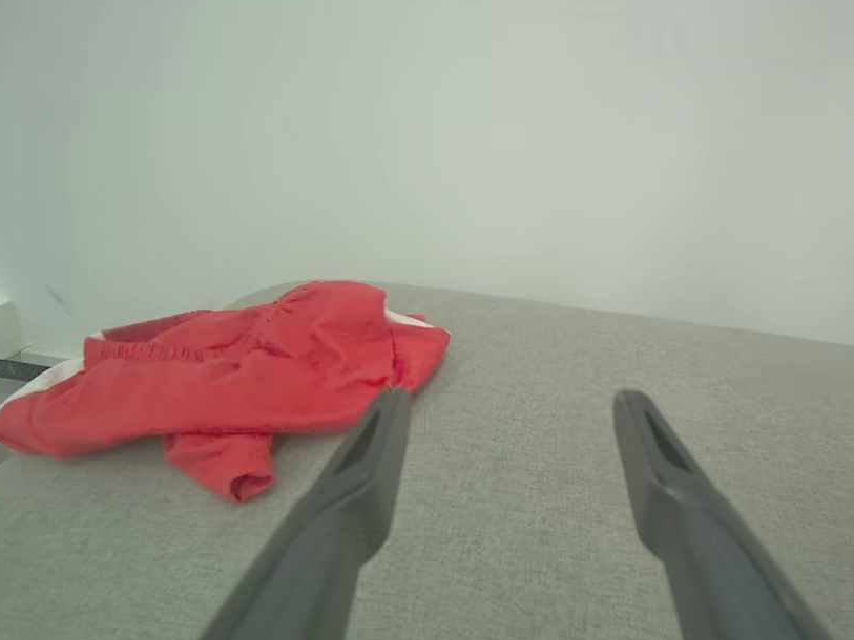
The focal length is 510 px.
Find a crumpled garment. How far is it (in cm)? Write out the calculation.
Pixel: (241, 368)
Edge pixels: (19, 452), (445, 352)
Size in pixels = √((445 - 19)² + (452 - 352)²) = 438 px
True size ≈ 25.4 cm
Depth = focal length · true size / size in pixels = 510 · 25.4 / 438 = 29.6 cm
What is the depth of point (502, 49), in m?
0.542
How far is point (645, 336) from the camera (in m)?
0.426
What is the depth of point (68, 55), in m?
0.597
